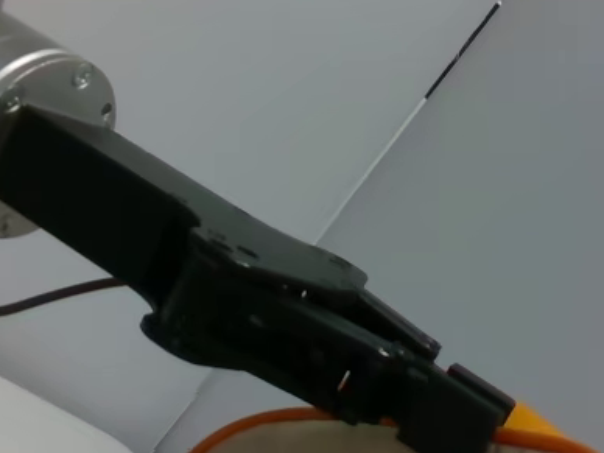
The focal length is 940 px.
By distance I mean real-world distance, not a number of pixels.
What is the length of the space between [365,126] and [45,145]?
2.086 ft

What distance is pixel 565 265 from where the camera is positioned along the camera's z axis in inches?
25.45

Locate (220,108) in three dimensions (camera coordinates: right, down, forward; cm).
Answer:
(-7.0, -10.2, 81.5)

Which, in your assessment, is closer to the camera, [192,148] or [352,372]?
[352,372]

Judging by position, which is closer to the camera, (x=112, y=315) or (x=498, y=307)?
(x=498, y=307)

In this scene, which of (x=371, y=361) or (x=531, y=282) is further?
(x=531, y=282)

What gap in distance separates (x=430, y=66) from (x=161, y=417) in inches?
16.43

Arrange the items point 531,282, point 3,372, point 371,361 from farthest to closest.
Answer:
point 3,372 → point 531,282 → point 371,361

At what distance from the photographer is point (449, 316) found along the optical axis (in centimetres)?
70.5

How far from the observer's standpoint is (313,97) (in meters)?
0.849

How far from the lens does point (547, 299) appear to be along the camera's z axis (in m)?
0.643

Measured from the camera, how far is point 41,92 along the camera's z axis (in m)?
0.278

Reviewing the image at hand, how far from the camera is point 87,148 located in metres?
0.255

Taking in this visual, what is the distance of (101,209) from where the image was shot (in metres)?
0.251

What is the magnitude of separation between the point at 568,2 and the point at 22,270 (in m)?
0.512

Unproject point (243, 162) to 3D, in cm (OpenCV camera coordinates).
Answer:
(-5.2, -5.7, 84.1)

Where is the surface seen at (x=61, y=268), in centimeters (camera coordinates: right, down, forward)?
(-20.0, 3.5, 80.2)

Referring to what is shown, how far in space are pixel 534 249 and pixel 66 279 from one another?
0.390 m

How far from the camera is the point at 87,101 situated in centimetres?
29.2

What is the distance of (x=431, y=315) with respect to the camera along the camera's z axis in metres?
0.721

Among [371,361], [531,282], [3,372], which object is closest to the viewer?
[371,361]

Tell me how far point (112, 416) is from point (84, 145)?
653 millimetres
